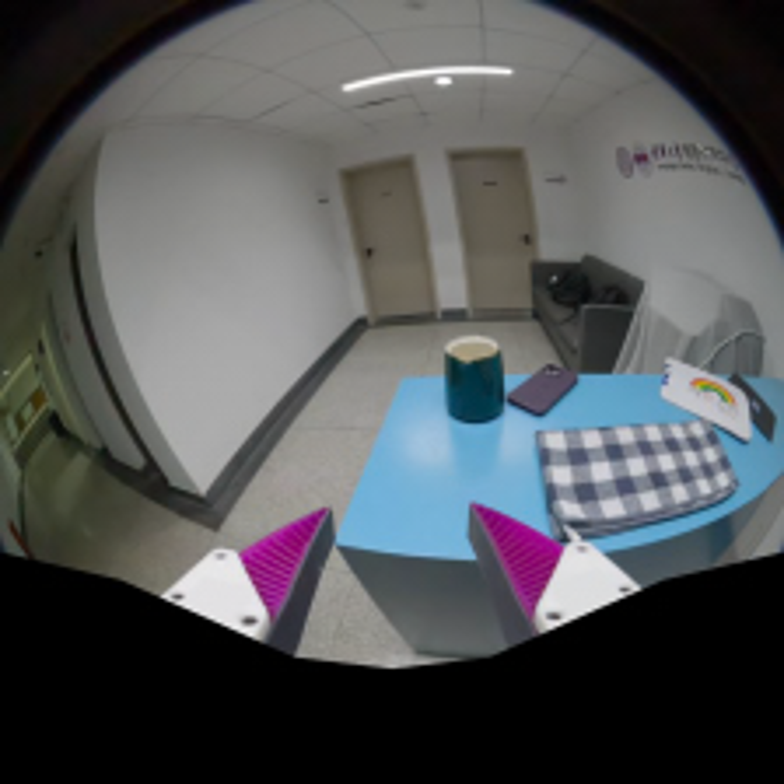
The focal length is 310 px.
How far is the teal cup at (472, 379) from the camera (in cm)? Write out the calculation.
Physical size: about 9.1 cm
Edges: (446, 379), (502, 379)
Size in the image = 502 - 446 = 56 px
Distance = focal length * physical size / size in the image = 310 * 9.1 / 56 = 50.4 cm
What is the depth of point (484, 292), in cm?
363.1
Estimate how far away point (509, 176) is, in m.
2.812
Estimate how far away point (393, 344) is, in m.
3.294
